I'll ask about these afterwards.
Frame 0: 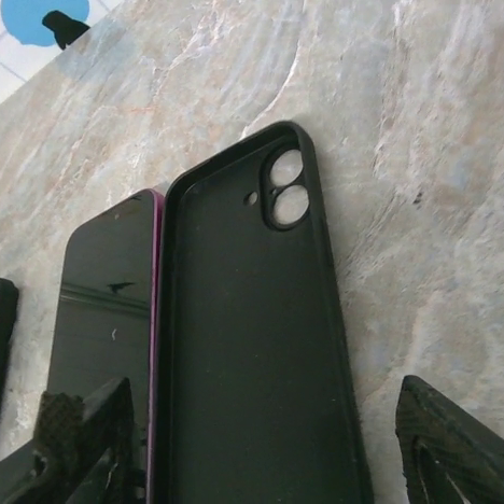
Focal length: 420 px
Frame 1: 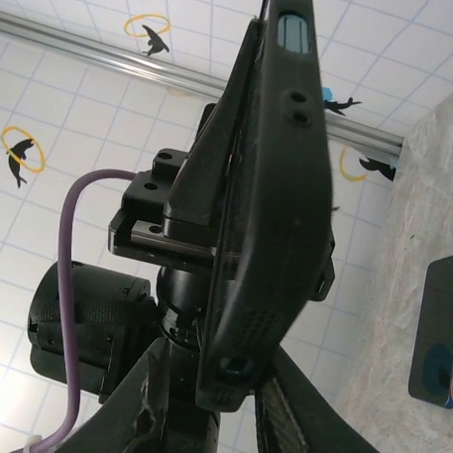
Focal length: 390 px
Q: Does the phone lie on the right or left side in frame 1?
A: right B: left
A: A
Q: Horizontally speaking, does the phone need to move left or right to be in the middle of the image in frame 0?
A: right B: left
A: A
